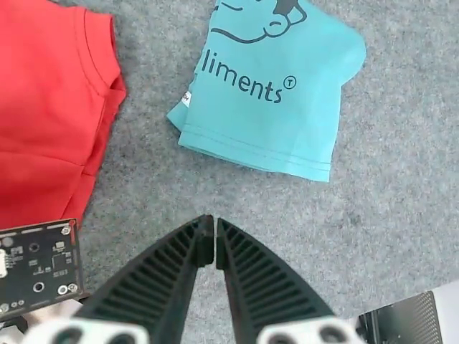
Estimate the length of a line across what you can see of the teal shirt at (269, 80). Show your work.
True span ≈ 13.0 cm
Endpoints: (199, 60), (340, 102)
Apparent span = √((340 - 199)² + (102 - 60)²) = 147 px
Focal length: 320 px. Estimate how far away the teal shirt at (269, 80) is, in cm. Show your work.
Depth = focal length · true span / apparent span = 320 · 13.0 / 147 = 28.3 cm
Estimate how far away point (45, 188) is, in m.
0.232
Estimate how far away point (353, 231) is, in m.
0.346
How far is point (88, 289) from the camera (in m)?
0.260
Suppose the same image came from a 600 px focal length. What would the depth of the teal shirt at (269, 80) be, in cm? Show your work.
Depth = focal length · true span / apparent span = 600 · 13.0 / 147 = 53.1 cm
